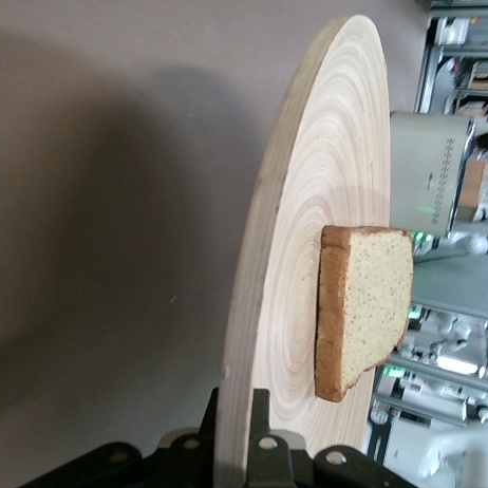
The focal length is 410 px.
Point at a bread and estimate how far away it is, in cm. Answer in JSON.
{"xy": [366, 261], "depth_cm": 24.8}
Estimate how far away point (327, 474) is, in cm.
10.3
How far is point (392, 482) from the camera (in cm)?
9.9
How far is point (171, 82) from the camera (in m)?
0.253
